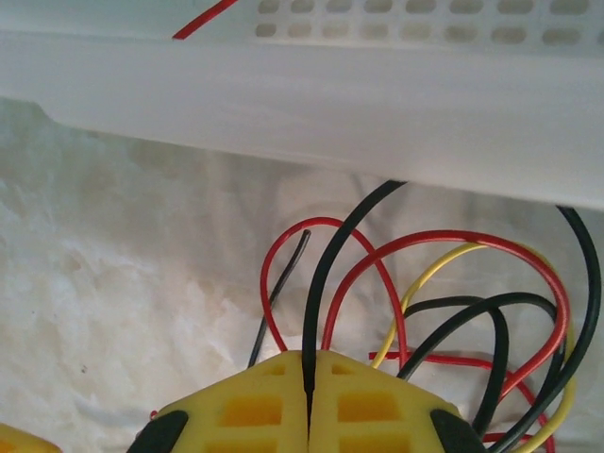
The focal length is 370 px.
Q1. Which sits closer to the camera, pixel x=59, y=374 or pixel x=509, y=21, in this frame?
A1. pixel x=509, y=21

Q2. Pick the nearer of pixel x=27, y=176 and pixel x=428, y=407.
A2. pixel x=428, y=407

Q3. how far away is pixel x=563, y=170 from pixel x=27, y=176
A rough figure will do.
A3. 278 millimetres

